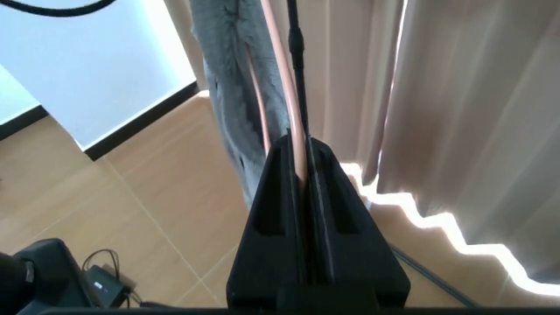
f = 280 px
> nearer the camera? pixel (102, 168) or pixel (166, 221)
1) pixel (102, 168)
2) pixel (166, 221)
2) pixel (166, 221)
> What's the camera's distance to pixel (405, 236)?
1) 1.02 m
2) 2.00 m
1) 1.02 m
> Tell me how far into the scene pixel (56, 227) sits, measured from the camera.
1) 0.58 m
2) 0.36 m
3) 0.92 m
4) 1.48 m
4) 1.48 m
